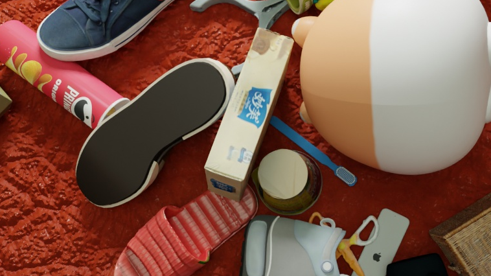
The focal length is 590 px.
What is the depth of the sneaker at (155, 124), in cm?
88.4
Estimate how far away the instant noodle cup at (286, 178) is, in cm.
84.6
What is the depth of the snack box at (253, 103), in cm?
82.6
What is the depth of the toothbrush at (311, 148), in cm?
90.1
